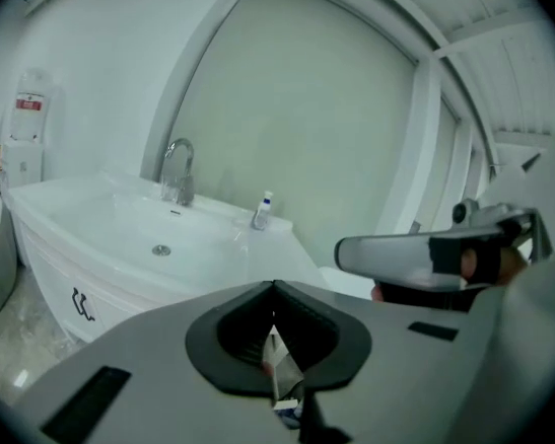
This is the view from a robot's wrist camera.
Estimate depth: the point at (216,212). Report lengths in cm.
62.3 cm
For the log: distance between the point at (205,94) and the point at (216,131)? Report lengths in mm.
216 mm
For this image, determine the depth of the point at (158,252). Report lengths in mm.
453 mm
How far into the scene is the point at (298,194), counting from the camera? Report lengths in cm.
87.5 cm
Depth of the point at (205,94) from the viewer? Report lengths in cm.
59.3 cm
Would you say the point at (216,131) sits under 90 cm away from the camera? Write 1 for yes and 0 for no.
1
